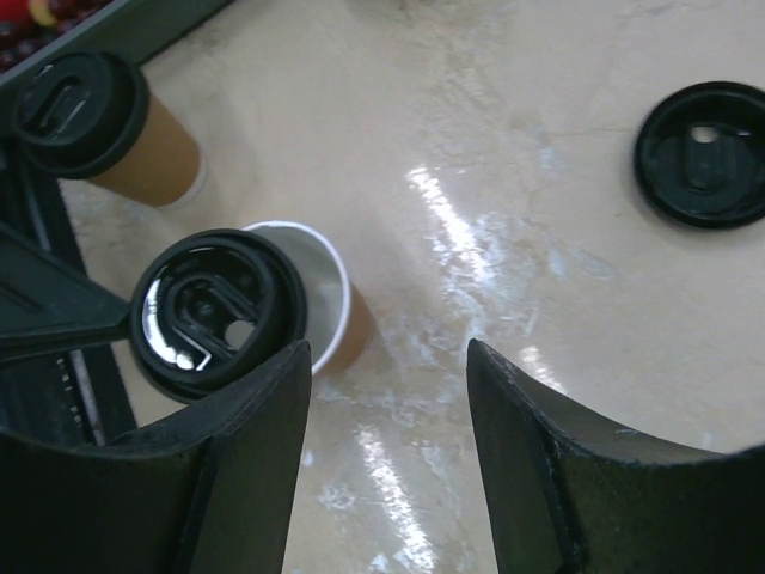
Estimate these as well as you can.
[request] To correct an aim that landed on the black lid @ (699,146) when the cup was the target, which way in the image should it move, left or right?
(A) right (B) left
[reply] (B) left
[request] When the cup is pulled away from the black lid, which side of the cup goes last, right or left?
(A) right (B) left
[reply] (A) right
